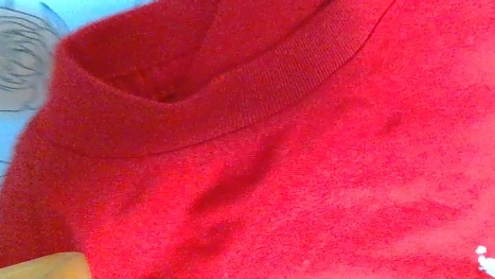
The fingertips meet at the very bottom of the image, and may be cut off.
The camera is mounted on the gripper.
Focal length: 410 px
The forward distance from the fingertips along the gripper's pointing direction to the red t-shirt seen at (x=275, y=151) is 4.1 centimetres.
